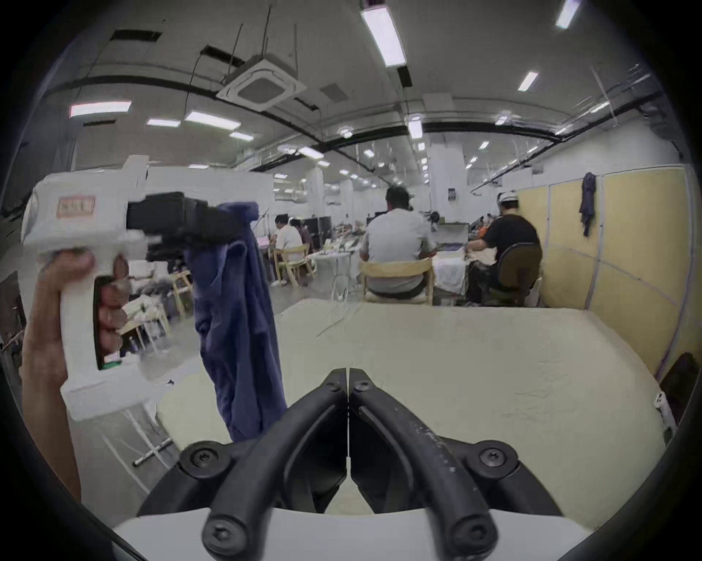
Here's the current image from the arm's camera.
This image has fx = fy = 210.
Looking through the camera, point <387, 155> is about 633.2 cm away.
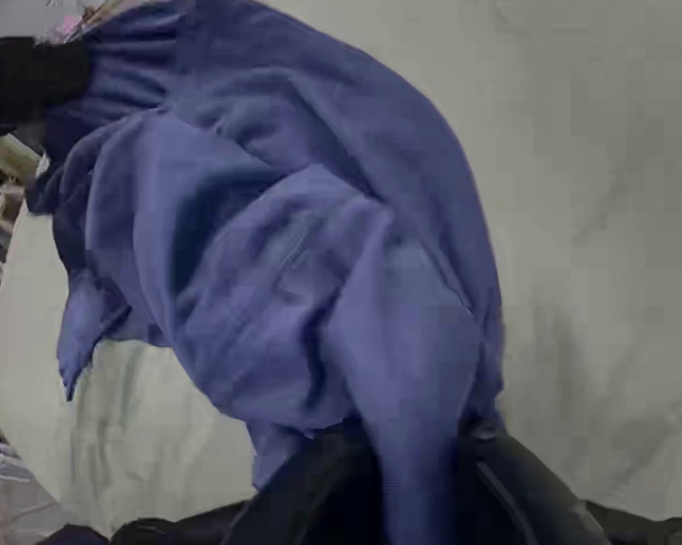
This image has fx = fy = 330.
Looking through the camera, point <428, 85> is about 17.2 cm away.
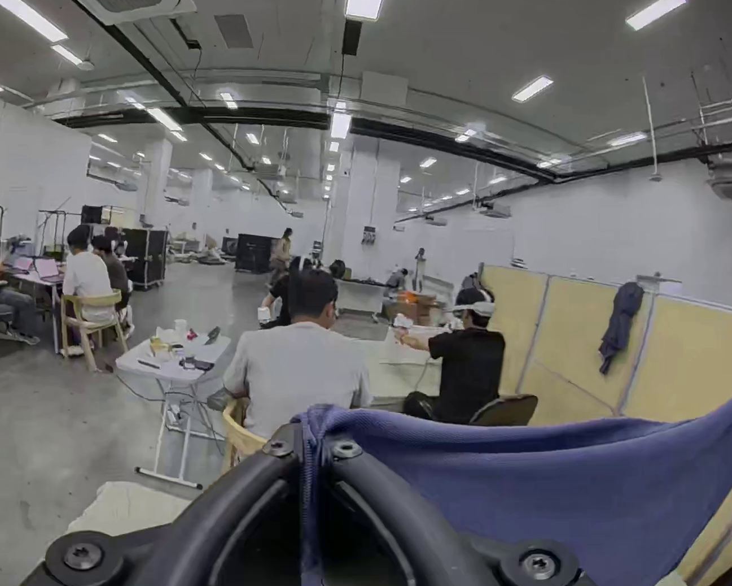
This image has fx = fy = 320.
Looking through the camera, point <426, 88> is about 617.9 cm away.
